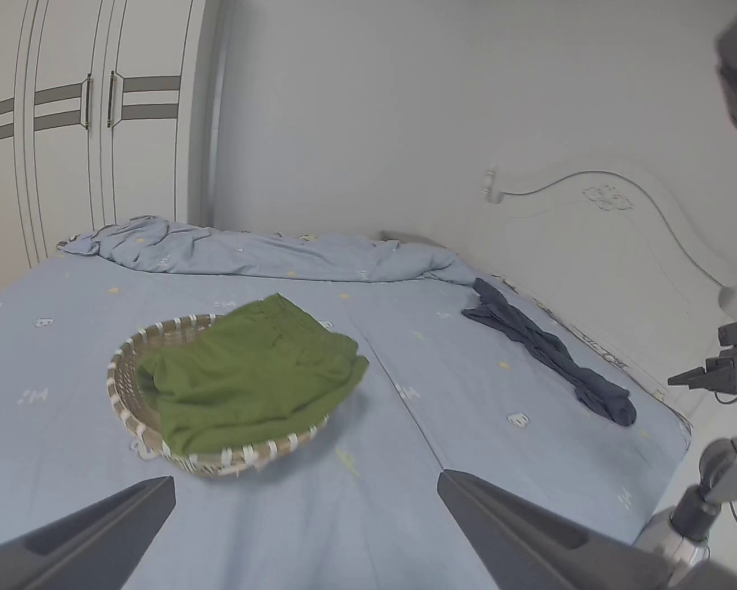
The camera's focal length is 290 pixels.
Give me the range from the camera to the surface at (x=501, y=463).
38.1 cm
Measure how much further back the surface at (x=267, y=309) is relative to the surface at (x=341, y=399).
8.3 cm
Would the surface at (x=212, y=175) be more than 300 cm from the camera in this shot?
No
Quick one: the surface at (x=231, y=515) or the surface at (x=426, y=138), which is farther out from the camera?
The surface at (x=426, y=138)
